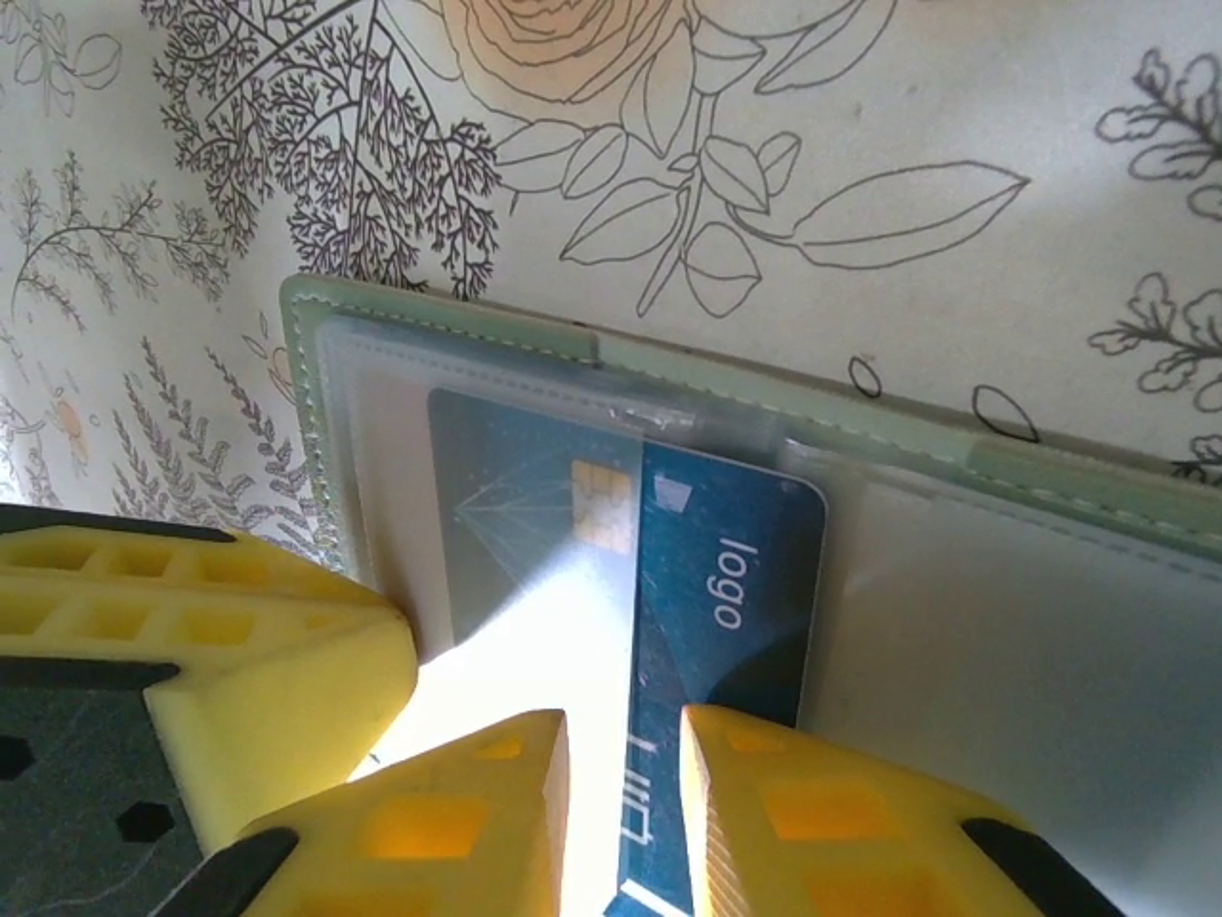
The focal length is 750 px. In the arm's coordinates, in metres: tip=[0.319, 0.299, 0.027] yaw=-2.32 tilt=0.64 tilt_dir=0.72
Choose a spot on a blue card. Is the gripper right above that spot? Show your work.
Blue card: pixel (736, 574)
Going straight down, the gripper lands at: (671, 696)
Error right in the picture ≈ 0.009 m
Error up in the picture ≈ 0.022 m
Picture right, in the arm's axes = (cos(yaw), sin(yaw)) = (cos(-2.32), sin(-2.32)) = (-0.681, -0.732)
Picture up, in the arm's axes = (-sin(yaw), cos(yaw)) = (0.732, -0.681)
Move = error right · picture right + error up · picture up = 0.009 · (-0.681, -0.732) + 0.022 · (0.732, -0.681) = (0.010, -0.022) m
Target = tip + move = (0.319, 0.299) + (0.010, -0.022) = (0.329, 0.277) m
Length of the move = √(0.010² + (-0.022)²) = 0.024 m
Lined up (within 0.02 m)? 0.024 ≥ 0.02, so no
